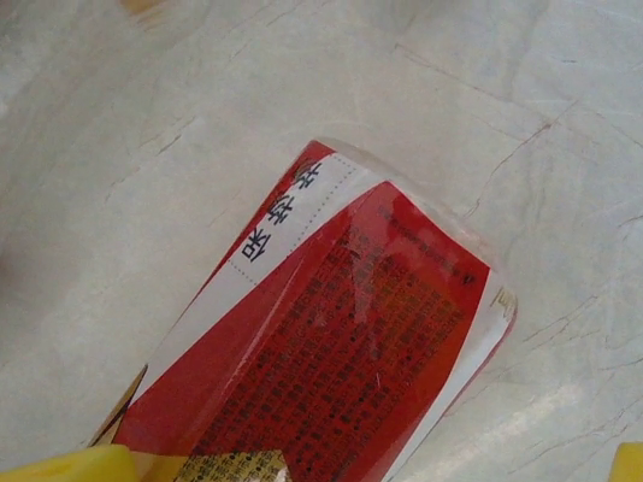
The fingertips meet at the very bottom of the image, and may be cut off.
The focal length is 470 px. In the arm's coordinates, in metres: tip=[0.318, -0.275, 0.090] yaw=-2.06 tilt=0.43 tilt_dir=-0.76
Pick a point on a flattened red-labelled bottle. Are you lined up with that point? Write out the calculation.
Flattened red-labelled bottle: at (340, 386)
Where the gripper would land: (369, 460)
Error right in the image ~ -0.005 m
Error up in the image ~ 0.016 m
Image right, in the arm's axes = (cos(yaw), sin(yaw)) = (cos(-2.06), sin(-2.06)) = (-0.470, -0.883)
Image up, in the arm's axes = (-sin(yaw), cos(yaw)) = (0.883, -0.470)
Move = error right * image right + error up * image up = -0.005 * (-0.470, -0.883) + 0.016 * (0.883, -0.470) = (0.016, -0.003) m
Goal = tip + move = (0.318, -0.275) + (0.016, -0.003) = (0.334, -0.278) m
Length of the move = sqrt(0.016**2 + (-0.003)**2) = 0.016 m
Lined up (within 0.02 m)? 0.016 < 0.02, so yes
